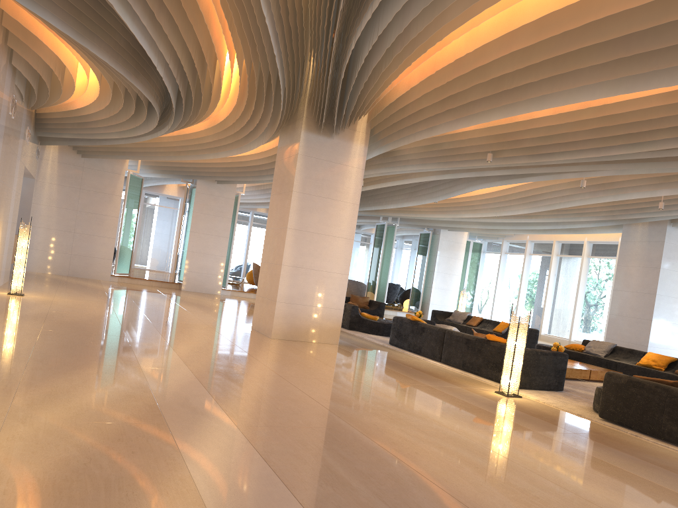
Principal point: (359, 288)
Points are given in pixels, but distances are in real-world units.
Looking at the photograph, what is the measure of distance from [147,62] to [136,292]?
8.14 meters

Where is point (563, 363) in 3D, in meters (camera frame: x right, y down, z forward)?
(2.97, 1.10, 8.53)

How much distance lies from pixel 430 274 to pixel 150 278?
33.4ft

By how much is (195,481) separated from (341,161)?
7.67 m

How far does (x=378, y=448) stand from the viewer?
4357 millimetres

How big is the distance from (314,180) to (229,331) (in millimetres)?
2956

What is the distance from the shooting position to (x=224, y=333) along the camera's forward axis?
968cm

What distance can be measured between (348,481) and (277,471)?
0.44m

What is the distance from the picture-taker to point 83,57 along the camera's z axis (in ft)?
29.4

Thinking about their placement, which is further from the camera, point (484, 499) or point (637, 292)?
point (637, 292)

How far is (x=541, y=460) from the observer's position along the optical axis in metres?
4.72

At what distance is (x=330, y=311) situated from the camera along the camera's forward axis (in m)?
10.3

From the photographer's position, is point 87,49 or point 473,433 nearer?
point 473,433

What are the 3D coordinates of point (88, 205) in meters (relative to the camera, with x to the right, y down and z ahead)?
(-8.03, -2.45, 17.41)

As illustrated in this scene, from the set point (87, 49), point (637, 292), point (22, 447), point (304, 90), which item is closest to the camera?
point (22, 447)

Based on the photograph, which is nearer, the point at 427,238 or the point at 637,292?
the point at 637,292

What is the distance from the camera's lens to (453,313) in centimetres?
1796

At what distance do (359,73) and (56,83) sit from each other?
7267 millimetres

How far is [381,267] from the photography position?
73.7 feet

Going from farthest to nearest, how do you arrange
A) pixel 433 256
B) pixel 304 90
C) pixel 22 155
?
pixel 433 256, pixel 22 155, pixel 304 90

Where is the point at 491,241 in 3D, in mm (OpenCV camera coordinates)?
(5352, -1867, 23755)

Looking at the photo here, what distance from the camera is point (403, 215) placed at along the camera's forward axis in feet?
65.1

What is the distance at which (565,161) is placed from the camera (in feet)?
30.4
